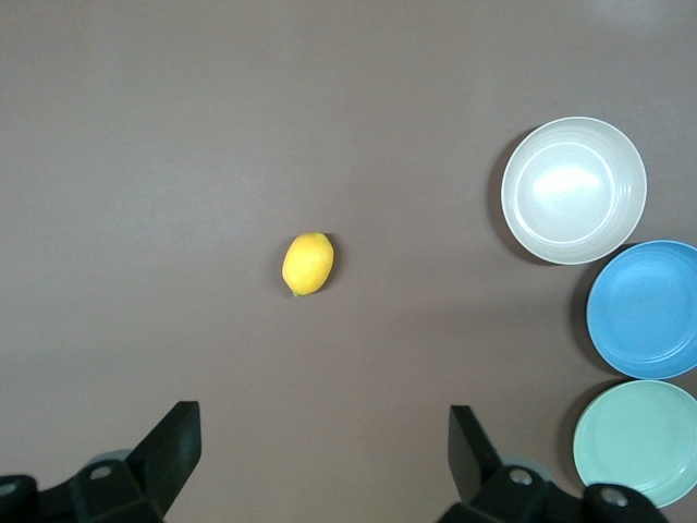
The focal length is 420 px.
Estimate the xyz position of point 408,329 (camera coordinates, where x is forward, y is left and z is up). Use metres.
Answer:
(0.611, -0.082, -0.091)

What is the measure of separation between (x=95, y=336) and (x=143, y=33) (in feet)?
1.42

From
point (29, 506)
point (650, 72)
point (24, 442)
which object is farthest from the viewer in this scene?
point (24, 442)

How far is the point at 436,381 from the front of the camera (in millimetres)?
618

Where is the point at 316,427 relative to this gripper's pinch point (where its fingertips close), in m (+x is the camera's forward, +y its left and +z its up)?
(0.461, 0.042, -0.177)

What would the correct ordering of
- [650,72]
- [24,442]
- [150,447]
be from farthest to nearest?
[24,442] → [650,72] → [150,447]

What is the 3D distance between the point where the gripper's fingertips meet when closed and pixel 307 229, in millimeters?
450

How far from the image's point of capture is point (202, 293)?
0.61 meters

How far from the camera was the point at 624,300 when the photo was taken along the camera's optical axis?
1.958ft

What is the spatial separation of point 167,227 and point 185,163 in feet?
0.30

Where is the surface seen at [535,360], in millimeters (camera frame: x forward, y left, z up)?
(615, -268, -137)

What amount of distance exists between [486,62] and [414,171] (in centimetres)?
17.7

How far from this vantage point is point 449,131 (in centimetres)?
58.4

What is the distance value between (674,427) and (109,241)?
0.86 metres

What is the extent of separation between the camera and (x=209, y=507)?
638 millimetres

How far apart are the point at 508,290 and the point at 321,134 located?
1.128ft

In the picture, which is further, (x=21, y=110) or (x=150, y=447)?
(x=21, y=110)

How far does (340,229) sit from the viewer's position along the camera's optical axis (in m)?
0.60

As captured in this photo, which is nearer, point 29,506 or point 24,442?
point 29,506

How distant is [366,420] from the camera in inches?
24.55

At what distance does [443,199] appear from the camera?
0.59 meters

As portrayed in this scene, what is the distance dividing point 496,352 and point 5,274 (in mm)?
718

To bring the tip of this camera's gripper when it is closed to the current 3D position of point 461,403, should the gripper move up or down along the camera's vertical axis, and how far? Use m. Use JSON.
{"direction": "down", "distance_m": 0.140}

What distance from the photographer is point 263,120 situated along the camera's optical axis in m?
0.58

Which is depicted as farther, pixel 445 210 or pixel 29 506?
pixel 445 210

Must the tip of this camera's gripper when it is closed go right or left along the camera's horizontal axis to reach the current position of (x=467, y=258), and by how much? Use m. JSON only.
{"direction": "right", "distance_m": 0.175}

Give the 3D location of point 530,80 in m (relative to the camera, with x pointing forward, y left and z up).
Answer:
(0.577, -0.246, 0.256)
